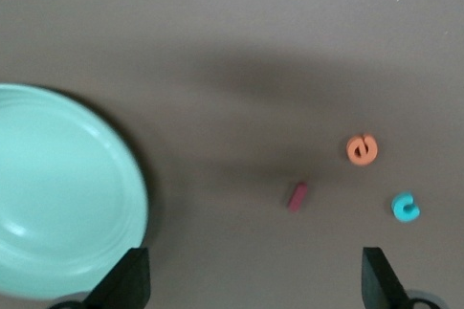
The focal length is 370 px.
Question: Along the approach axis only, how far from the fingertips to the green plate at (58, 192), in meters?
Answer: 0.162

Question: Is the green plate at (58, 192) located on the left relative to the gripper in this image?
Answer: Yes.

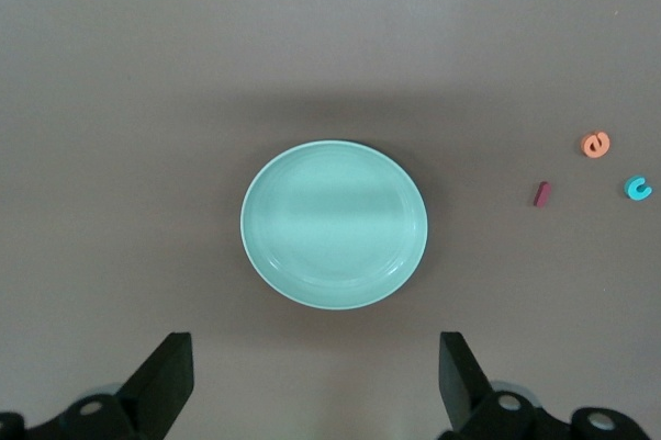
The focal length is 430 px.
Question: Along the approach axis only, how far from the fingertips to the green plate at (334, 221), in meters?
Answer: 0.303

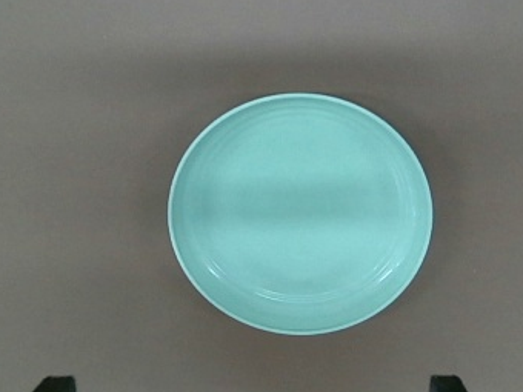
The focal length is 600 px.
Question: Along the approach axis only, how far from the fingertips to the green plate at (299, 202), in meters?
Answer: 0.299

